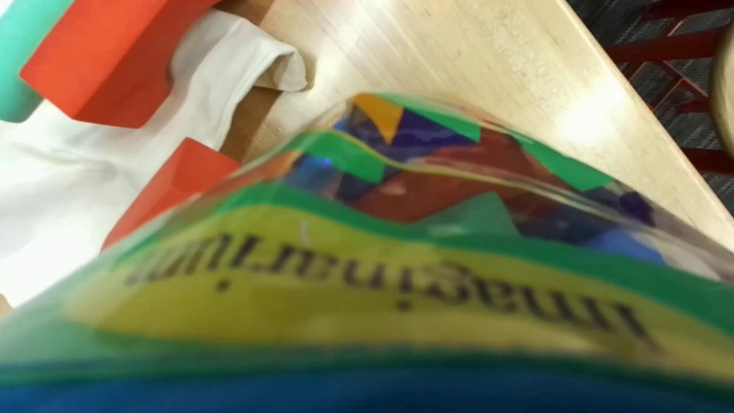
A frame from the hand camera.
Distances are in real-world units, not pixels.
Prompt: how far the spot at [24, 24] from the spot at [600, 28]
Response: 1250 mm

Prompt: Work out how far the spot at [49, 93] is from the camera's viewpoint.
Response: 217 mm

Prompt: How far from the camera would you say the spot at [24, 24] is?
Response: 218 mm

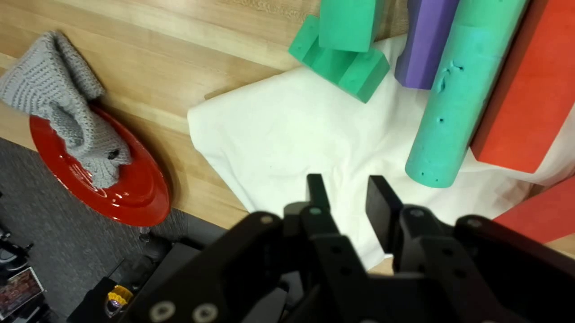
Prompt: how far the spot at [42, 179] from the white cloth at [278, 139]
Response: 3010 mm

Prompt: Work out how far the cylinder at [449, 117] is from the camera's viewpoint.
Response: 218 mm

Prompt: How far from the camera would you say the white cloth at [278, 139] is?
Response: 352 mm

